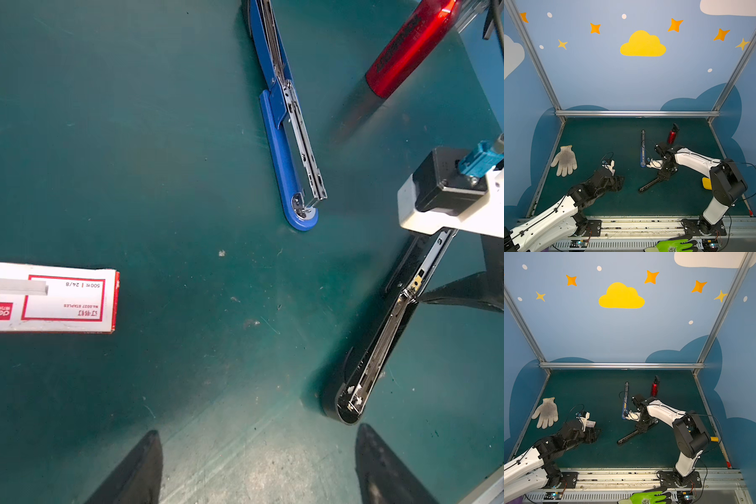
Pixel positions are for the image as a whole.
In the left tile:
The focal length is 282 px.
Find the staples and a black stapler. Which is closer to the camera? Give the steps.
Staples: at (44, 299), depth: about 17.0 cm
Black stapler: at (378, 345), depth: about 24.7 cm
Comparison: 17.0 < 24.7
Closer to the camera: staples
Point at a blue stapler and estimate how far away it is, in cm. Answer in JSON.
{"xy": [288, 161], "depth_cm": 27.9}
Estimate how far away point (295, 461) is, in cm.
21.7
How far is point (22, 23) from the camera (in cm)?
22.2
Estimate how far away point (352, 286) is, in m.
0.288
